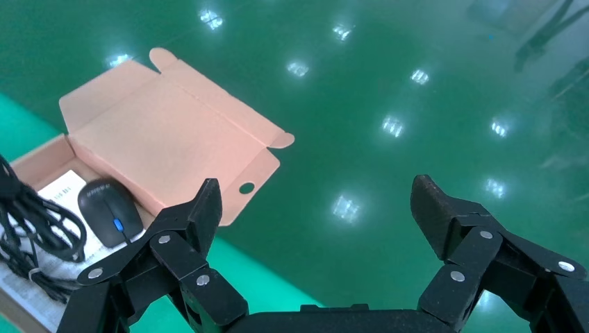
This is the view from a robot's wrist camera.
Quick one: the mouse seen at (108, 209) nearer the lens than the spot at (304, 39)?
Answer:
Yes.
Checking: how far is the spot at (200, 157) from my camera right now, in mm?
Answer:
The depth is 463 mm.
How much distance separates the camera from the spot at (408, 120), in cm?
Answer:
The camera is 61.2 cm from the spot at (408, 120).
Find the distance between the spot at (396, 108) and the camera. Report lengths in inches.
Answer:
The depth is 24.5 in.
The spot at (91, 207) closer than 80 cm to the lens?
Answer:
Yes.
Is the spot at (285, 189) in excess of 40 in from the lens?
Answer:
No.
